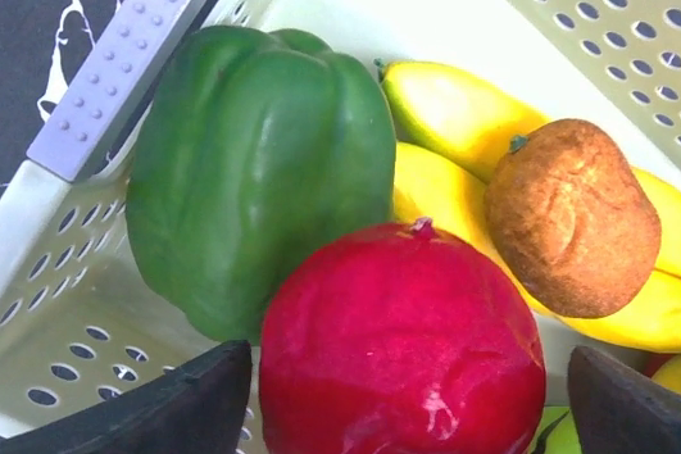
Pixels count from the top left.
> Exceeds 0.1 metres in width: the green pepper at [264, 162]? (Y/N)
N
